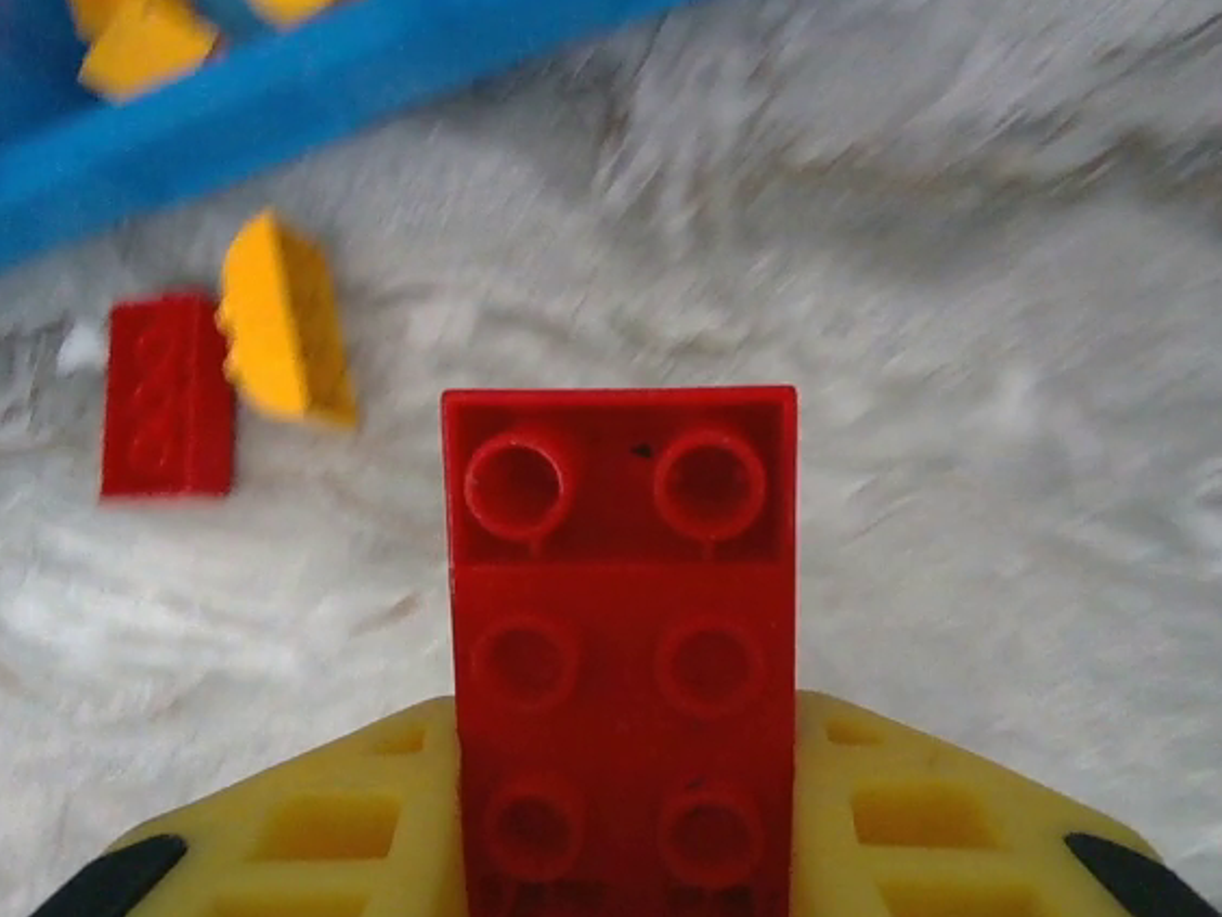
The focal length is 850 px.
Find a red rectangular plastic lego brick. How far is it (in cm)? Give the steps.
Position in the image: (170, 399)
Opposite edges: (167, 295), (167, 495)
Apparent size = 495 − 295 = 200 px
Real size ≈ 6.3 cm
Depth = focal length × real size / apparent size = 850 × 6.3 / 200 = 26.8 cm
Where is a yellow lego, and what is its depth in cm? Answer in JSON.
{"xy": [287, 363], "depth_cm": 24.1}
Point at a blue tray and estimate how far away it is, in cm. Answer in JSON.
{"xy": [31, 163], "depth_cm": 24.0}
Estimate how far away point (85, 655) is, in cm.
27.4
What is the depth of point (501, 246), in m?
0.27
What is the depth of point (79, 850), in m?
0.26
